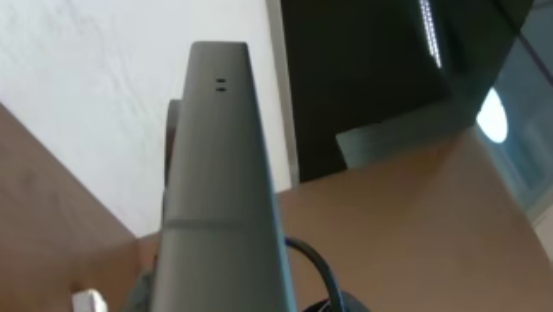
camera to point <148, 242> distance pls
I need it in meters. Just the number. 1.227
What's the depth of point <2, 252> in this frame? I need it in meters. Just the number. 0.573
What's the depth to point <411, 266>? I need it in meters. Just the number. 1.118
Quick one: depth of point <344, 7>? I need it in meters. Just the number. 0.752
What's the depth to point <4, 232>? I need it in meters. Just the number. 0.591
